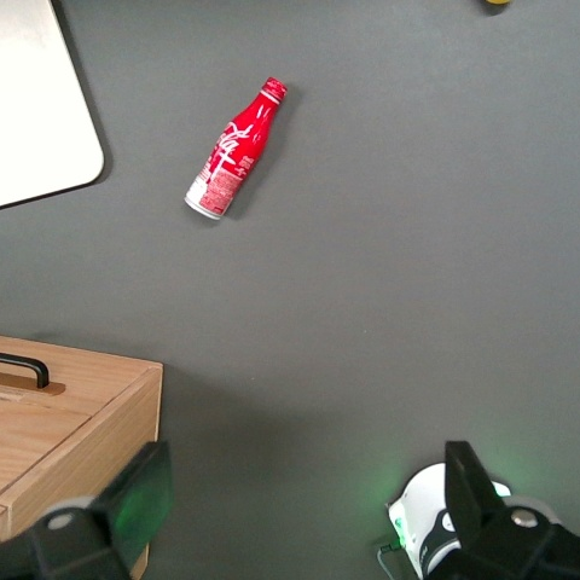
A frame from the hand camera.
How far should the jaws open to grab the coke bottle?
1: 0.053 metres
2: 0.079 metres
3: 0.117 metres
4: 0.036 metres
1: 0.053 metres
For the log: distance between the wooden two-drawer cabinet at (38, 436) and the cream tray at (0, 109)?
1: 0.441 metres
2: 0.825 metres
1: 0.441 metres
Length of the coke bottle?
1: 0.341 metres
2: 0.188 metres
2: 0.188 metres
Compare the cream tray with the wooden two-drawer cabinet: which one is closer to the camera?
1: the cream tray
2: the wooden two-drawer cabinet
2: the wooden two-drawer cabinet
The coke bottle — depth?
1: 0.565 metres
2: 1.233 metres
1: 0.565 metres
